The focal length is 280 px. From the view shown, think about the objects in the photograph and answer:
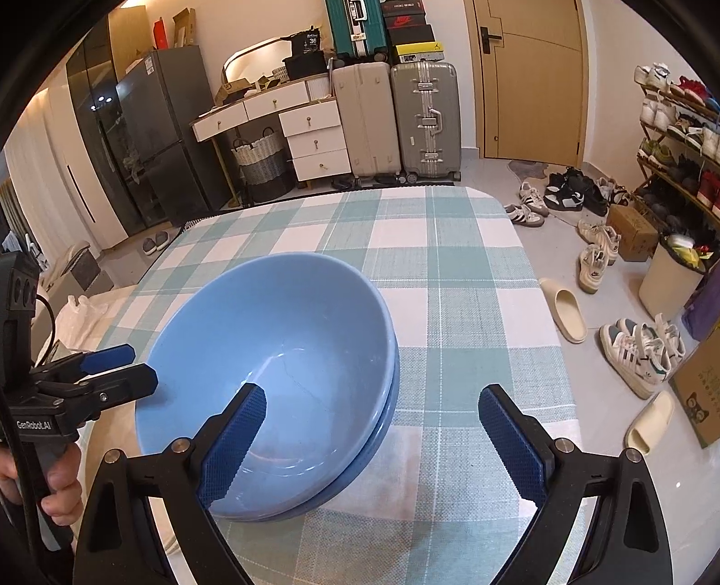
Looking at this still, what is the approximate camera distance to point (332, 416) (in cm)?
19.2

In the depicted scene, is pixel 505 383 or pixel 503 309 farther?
pixel 503 309

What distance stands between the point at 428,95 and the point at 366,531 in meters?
1.773

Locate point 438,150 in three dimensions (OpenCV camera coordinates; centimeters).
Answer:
(46.9, -88.4, 152.2)

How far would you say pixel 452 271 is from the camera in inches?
13.07

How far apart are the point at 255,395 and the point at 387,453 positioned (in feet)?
0.461

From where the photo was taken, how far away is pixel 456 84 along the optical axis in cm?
119.9

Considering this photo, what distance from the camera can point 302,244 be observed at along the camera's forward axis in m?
0.442

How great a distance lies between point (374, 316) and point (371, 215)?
32.7cm

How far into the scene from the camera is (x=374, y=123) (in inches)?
57.97

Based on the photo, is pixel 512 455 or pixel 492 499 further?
pixel 492 499

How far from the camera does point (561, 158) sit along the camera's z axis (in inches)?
69.74

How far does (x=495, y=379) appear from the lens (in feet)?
0.724

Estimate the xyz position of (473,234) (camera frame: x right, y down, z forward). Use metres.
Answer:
(0.165, -0.088, 0.382)

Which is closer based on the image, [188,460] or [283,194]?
[188,460]

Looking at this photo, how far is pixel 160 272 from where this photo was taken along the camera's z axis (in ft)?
1.686

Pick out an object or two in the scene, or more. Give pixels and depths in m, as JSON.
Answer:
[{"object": "checked tablecloth", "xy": [450, 279], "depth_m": 0.321}, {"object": "stacked blue bowls", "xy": [268, 375], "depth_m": 0.230}]

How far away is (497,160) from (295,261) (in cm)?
232.4
